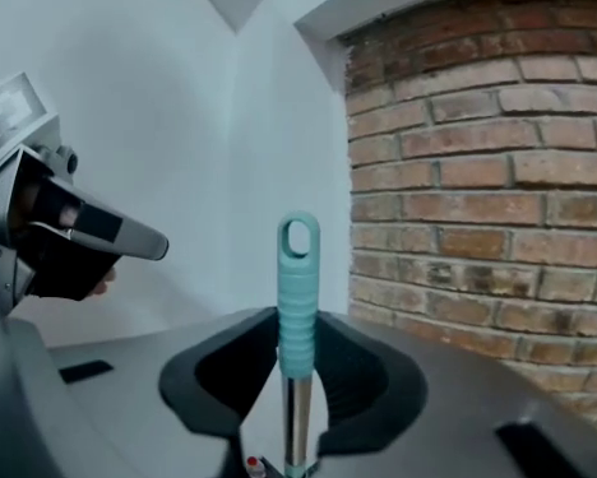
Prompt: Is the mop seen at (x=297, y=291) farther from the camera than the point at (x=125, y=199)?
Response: No

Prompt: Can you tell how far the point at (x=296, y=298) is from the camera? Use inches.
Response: Roughly 4.3 inches

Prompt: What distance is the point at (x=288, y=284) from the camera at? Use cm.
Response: Roughly 10.8 centimetres

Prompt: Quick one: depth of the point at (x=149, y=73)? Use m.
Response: Roughly 0.220 metres

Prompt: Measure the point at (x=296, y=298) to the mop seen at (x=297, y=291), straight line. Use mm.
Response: Roughly 5 millimetres

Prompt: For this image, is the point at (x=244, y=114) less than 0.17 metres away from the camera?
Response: No

